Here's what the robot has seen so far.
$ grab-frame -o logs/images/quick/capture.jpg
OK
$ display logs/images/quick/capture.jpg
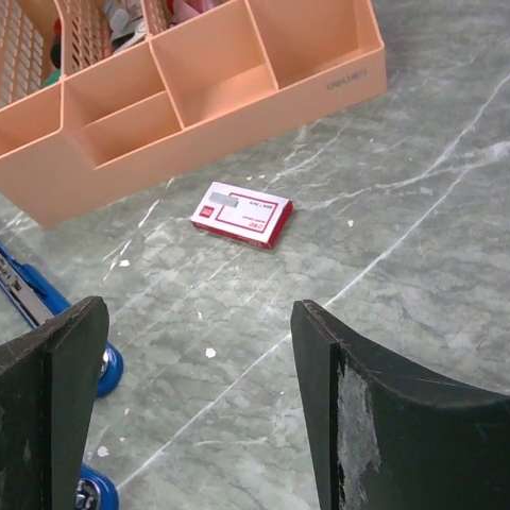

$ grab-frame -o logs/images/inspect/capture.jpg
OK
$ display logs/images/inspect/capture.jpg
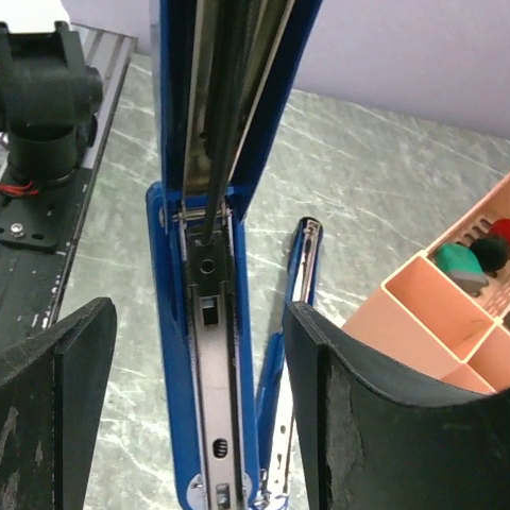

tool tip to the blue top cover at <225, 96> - 7.2 cm
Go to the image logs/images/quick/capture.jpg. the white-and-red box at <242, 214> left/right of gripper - Right
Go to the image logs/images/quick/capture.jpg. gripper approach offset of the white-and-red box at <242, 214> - 16.2 cm
